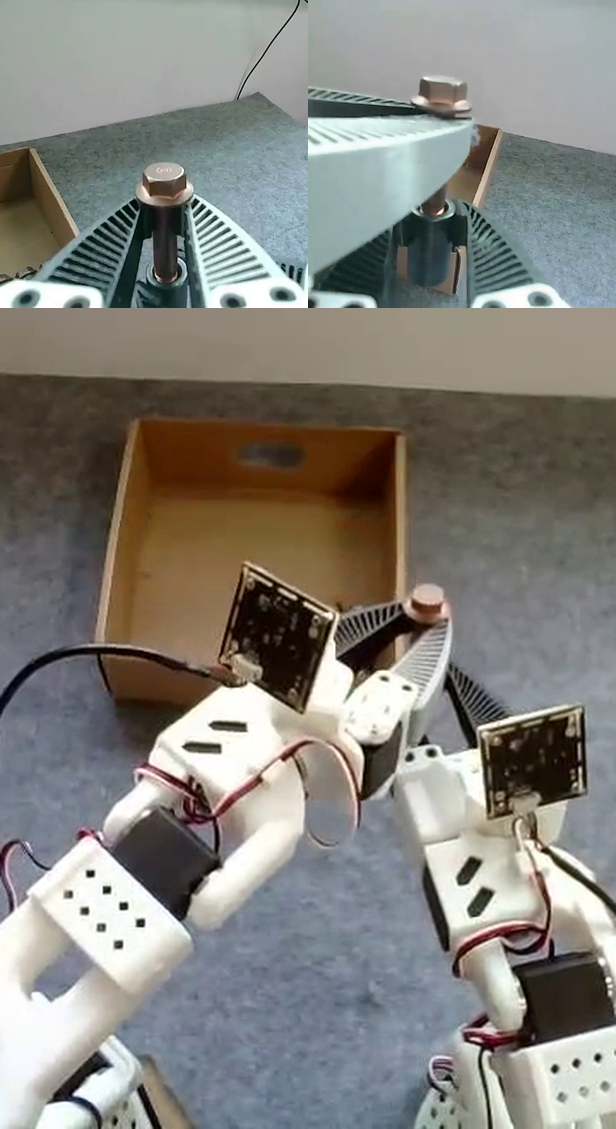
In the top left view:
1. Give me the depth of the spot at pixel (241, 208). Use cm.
40.0
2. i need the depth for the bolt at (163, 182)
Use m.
0.115
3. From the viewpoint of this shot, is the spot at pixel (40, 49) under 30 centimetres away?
Nope.
